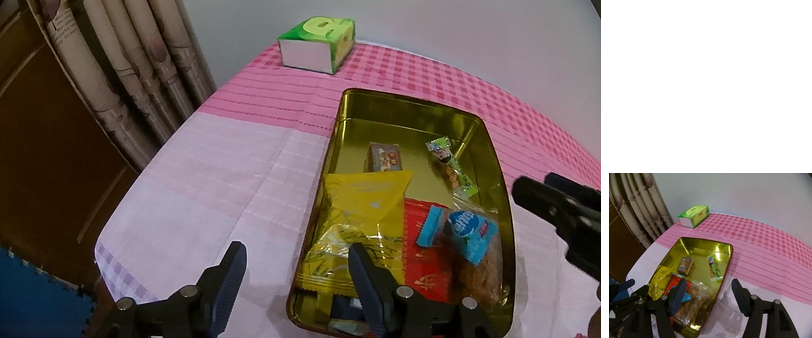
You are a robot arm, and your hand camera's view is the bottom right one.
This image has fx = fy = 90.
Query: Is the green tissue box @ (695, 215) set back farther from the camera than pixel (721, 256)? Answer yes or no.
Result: Yes.
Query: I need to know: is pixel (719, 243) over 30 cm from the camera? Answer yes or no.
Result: No.
